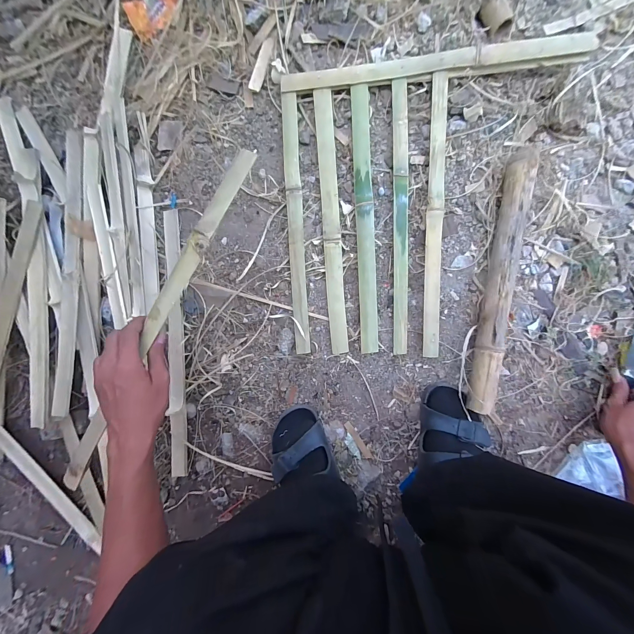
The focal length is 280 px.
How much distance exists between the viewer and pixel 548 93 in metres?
0.450

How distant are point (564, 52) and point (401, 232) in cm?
35.6

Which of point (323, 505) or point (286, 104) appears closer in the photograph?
point (323, 505)

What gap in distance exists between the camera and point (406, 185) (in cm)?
47.9

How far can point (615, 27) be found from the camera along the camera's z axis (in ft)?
1.484

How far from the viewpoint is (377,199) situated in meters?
0.506

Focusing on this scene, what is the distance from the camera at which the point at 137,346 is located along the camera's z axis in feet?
1.100

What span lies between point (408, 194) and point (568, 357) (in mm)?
397

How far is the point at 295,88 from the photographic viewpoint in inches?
19.21

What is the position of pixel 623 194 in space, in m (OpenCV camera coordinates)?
(0.518, -0.207, 0.469)

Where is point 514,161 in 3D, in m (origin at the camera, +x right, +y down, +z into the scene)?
(0.318, -0.250, 0.447)

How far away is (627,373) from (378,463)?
0.439 m

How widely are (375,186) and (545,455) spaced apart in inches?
22.46

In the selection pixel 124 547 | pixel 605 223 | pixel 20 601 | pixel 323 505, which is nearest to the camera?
pixel 124 547

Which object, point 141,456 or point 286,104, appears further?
point 286,104

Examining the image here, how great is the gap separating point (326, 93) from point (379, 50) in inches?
4.84

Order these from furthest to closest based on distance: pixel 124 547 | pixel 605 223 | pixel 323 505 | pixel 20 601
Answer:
pixel 20 601 → pixel 605 223 → pixel 323 505 → pixel 124 547

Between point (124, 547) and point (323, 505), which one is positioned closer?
point (124, 547)

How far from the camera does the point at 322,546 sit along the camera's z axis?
340 mm

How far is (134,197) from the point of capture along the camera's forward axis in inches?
19.40

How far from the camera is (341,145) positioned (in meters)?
0.504

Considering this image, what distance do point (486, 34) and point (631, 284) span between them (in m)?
0.491

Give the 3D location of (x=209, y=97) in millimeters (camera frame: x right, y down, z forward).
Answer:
(-200, -408, 516)
